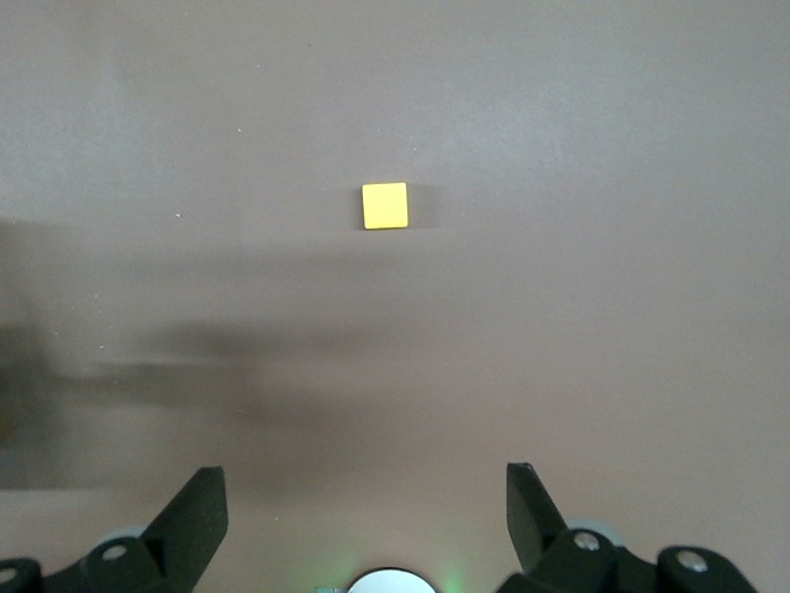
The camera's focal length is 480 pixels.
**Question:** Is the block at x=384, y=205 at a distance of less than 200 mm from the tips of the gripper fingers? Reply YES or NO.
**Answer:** NO

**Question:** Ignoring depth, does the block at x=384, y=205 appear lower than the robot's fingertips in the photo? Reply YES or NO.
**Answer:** NO

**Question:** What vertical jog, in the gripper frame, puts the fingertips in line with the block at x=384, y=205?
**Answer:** up 121 mm

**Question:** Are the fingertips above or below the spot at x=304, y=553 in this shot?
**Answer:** above

